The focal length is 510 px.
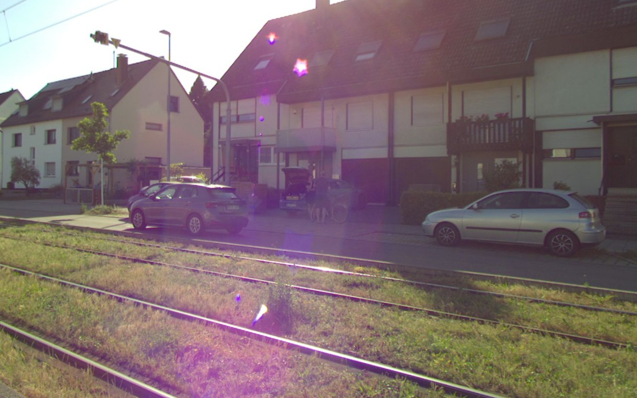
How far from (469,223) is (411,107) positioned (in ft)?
39.5

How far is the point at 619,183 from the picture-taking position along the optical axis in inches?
773

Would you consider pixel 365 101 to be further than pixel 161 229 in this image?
Yes

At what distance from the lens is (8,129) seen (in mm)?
45019

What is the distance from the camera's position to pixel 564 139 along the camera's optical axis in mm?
20567

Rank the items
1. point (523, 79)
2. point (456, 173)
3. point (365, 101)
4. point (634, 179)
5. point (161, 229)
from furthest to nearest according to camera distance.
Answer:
point (365, 101) → point (456, 173) → point (523, 79) → point (634, 179) → point (161, 229)

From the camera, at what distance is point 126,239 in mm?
12905

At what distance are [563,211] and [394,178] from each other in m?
12.7

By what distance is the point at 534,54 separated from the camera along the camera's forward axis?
68.0 ft

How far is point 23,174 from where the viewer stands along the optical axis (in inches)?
1428

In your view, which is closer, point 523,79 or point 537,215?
point 537,215

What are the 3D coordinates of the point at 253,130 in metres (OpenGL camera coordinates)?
(-3.75, 3.84, -29.13)

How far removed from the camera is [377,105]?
24.7 meters

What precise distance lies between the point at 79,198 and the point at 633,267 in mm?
27134

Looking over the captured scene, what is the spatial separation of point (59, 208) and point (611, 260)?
27.9 metres

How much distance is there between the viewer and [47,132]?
41.8 m

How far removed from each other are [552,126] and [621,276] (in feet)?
39.7

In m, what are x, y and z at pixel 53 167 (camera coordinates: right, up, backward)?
(-23.02, 2.62, -41.68)

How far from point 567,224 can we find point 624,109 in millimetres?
10262

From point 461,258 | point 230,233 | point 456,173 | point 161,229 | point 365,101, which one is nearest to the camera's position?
point 461,258

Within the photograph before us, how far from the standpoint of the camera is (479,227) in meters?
12.6

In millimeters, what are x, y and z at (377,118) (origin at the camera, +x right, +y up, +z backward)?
(2775, 3749, -24711)

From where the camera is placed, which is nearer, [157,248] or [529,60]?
[157,248]
